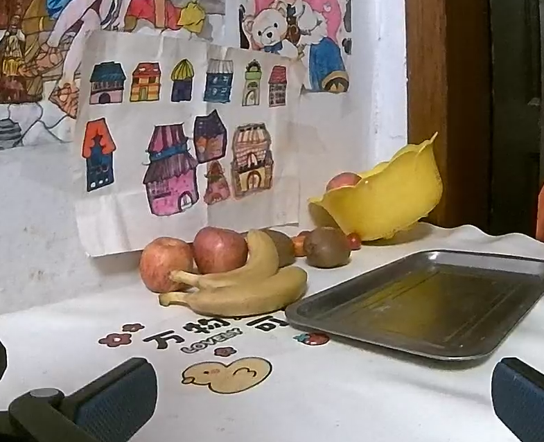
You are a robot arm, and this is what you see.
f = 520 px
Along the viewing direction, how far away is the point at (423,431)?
29.3 centimeters

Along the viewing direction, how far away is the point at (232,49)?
67.7 centimeters

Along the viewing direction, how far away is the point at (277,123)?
75.6 centimeters

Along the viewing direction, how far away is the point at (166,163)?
62.7 centimeters

